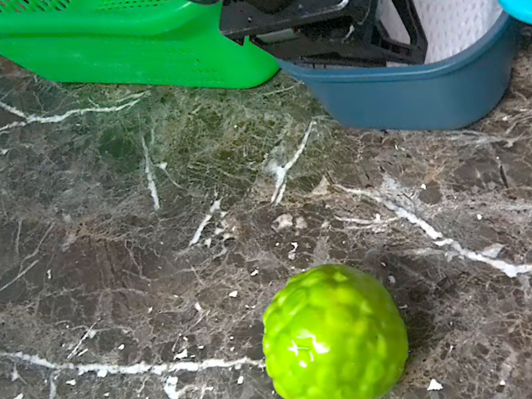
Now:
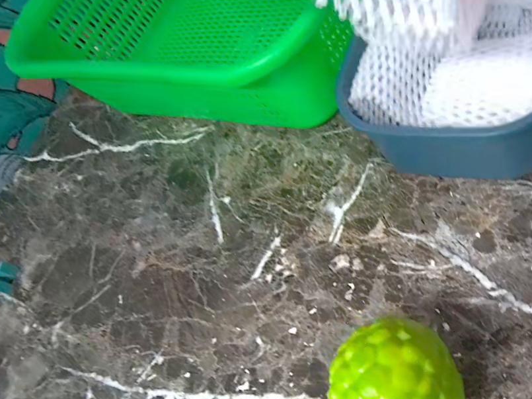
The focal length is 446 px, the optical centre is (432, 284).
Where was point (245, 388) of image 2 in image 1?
[183, 355]
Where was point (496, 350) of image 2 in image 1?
[443, 299]
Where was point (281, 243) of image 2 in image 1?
[221, 206]
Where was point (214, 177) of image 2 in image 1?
[150, 143]
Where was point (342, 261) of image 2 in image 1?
[285, 220]
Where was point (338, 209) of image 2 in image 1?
[280, 168]
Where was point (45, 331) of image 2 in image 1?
out of view
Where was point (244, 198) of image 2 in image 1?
[181, 162]
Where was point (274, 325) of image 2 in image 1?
[214, 290]
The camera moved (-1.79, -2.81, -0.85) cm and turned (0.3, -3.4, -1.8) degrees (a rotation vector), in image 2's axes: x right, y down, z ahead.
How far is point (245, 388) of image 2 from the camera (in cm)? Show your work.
In image 1: (183, 355)
Lens distortion: small, but non-square pixels can throw off triangulation
Depth ≈ 32.5 cm
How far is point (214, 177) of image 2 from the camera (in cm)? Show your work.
In image 1: (150, 143)
Lens distortion: small, but non-square pixels can throw off triangulation
Depth ≈ 41.9 cm
